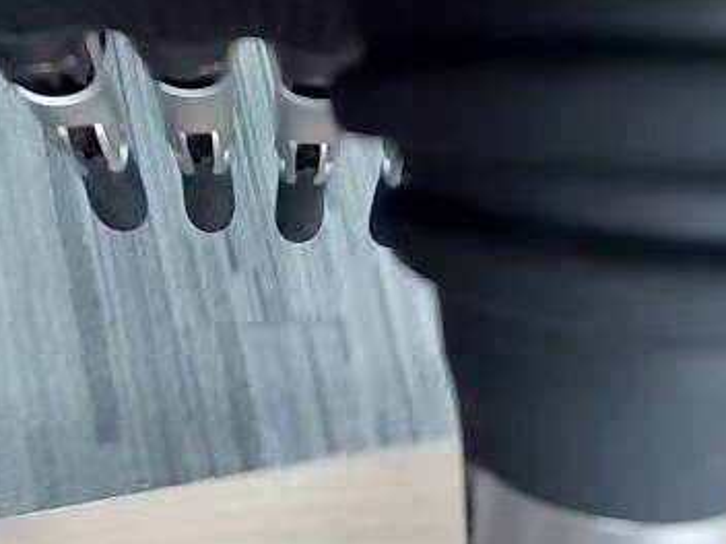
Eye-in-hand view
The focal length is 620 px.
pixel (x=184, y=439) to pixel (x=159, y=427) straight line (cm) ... 3.4
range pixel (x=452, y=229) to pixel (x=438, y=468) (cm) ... 9.7
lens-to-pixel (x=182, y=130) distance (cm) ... 16.1
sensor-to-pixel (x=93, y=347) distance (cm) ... 63.3
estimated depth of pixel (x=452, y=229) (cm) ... 5.6
